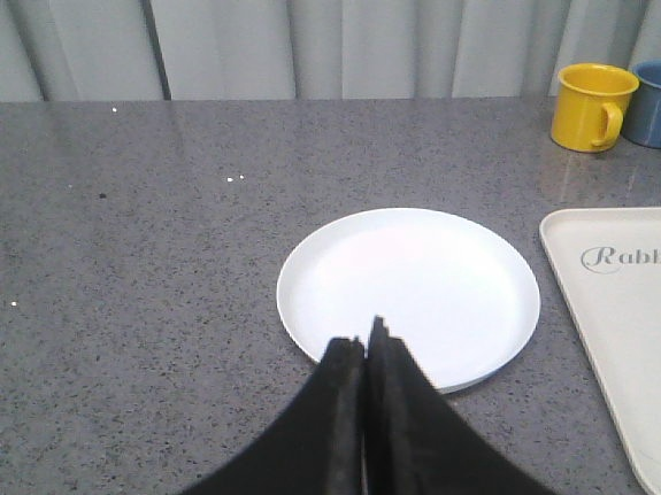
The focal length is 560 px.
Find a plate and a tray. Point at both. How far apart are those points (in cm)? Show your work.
Plate: at (448, 284), depth: about 43.2 cm
Tray: at (645, 275), depth: about 43.1 cm
Gap in the image plane: about 14.9 cm
Depth gap = 43.2 - 43.1 = 0.1 cm
Distance = sqrt(gap in the image plane^2 + depth gap^2) = sqrt(14.9^2 + 0.1^2) = 14.9 cm
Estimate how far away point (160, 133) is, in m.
0.634
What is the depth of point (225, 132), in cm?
63.7
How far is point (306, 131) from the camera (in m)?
0.637
